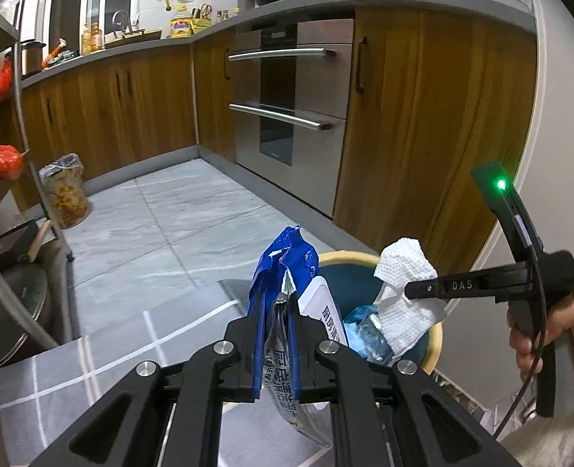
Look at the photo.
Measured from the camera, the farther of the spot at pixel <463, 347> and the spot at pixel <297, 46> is the spot at pixel <297, 46>.
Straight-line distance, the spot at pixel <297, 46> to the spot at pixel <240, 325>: 0.779 metres.
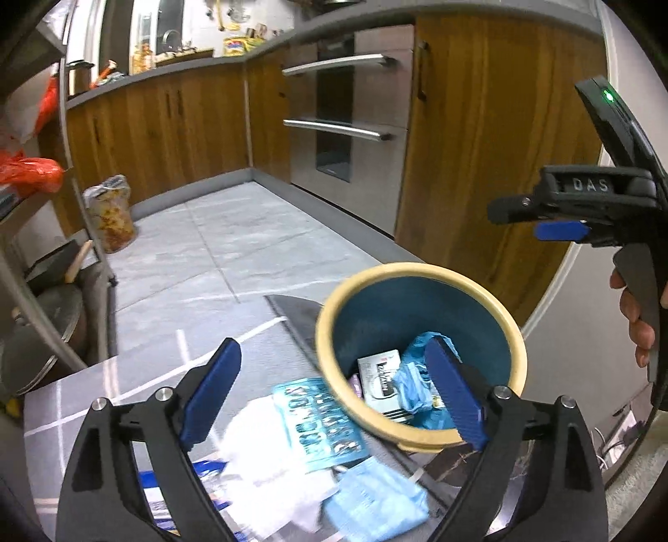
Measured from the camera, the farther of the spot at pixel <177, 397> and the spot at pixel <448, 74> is the spot at pixel <448, 74>.
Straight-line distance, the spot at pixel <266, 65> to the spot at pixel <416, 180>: 0.926 metres.
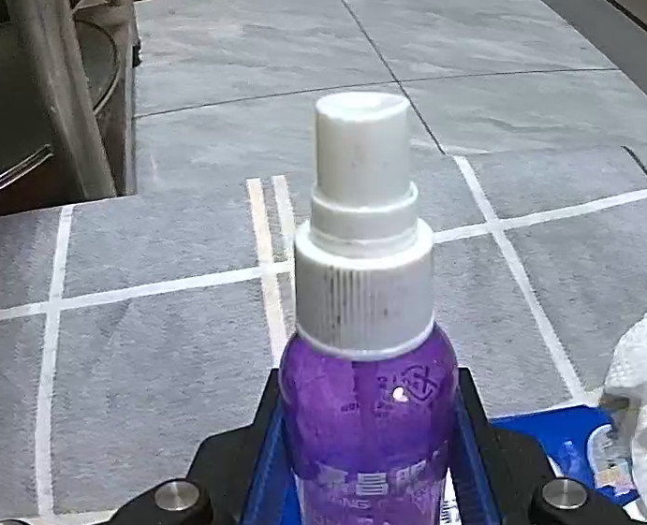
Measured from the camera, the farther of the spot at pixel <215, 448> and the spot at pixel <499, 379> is the spot at pixel <499, 379>.
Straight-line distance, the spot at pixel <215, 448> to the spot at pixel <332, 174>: 0.048 metres.
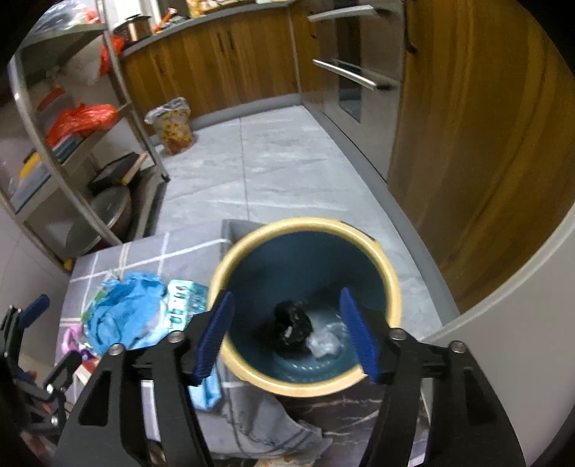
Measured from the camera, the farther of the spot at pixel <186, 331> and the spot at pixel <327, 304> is the spot at pixel <327, 304>.
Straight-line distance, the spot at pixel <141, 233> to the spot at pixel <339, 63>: 0.935 metres.
